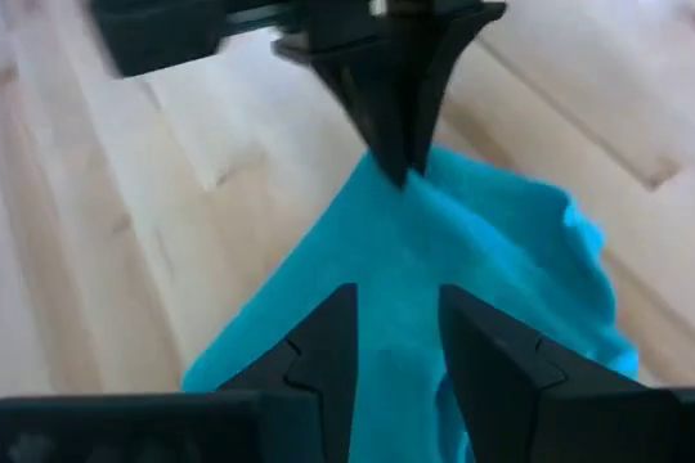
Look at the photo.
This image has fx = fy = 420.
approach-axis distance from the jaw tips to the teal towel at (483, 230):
0.078 m
